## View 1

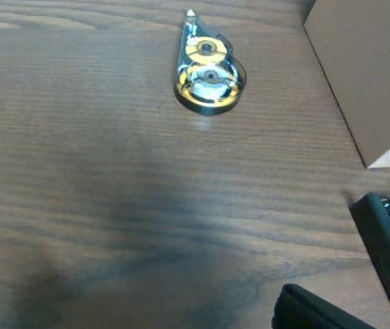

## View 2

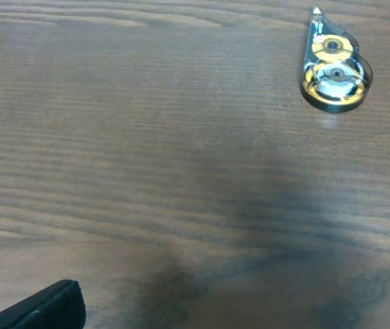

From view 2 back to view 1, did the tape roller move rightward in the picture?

No

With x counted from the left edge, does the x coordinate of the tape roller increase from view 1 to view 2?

Yes

